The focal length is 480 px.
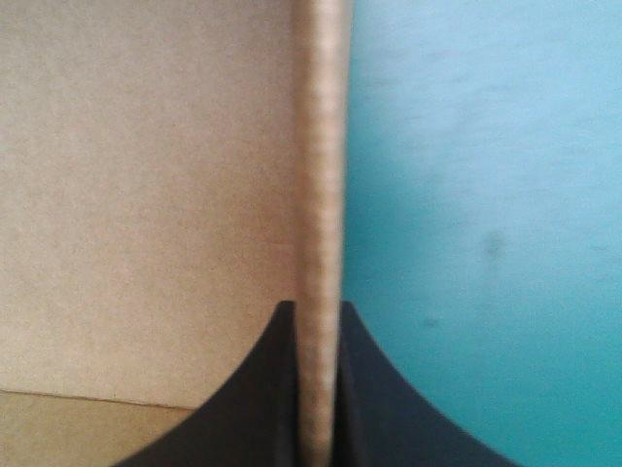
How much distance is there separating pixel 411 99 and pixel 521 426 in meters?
0.145

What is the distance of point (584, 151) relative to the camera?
180 millimetres

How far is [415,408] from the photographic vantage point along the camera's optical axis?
0.075 m

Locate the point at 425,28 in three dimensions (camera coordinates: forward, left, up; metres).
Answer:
(0.174, -0.042, 0.066)

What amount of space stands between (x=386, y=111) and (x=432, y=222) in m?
0.047

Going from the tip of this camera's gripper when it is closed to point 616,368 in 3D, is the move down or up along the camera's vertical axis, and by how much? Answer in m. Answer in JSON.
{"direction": "down", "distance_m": 0.032}

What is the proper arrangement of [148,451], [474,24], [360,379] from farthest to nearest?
[474,24]
[360,379]
[148,451]

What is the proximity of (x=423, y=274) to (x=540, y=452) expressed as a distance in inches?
3.71

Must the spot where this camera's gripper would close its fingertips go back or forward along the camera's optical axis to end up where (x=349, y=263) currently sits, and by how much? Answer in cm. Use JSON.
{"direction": "forward", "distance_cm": 7.4}

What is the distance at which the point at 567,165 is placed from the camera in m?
0.182

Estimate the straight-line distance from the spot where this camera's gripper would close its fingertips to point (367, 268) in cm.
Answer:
7.8

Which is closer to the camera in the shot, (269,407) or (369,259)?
(269,407)

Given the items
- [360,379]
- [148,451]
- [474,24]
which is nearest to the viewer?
[148,451]

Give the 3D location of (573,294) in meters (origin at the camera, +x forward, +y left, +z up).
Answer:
(0.192, -0.105, -0.033)

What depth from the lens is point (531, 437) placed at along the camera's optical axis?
0.206m

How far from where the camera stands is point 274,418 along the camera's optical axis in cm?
7.1

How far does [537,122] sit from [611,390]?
116mm

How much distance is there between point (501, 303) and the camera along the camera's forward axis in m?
0.195

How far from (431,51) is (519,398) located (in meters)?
0.146

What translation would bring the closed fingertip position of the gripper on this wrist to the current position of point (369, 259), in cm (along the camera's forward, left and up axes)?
(7.3, -2.3, 1.2)

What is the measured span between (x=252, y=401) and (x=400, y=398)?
0.94 inches

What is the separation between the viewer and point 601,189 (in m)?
0.183

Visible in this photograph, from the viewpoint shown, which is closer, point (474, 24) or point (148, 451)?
point (148, 451)

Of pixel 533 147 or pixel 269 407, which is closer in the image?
pixel 269 407

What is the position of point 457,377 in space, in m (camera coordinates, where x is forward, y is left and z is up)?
(0.203, -0.062, -0.070)

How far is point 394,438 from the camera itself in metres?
0.066

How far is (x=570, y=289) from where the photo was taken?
0.192 meters
